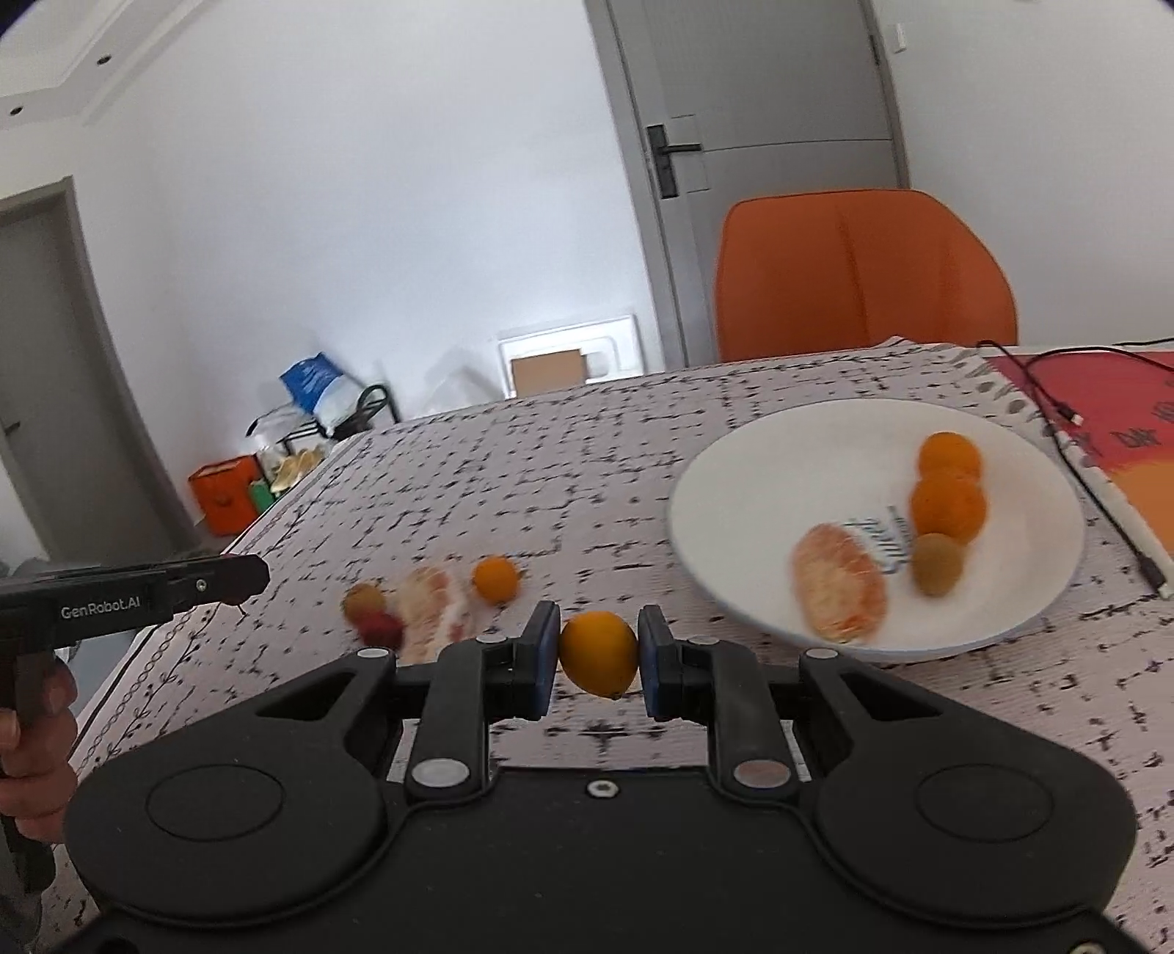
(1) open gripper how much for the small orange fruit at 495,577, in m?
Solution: ~0.026 meters
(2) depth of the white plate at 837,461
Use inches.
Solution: ~11.9 inches
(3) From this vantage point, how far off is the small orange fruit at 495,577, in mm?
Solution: ~281 millimeters
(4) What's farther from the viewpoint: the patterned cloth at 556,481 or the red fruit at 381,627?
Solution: the patterned cloth
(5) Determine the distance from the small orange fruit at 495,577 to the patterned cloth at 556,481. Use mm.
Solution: ~115 millimeters
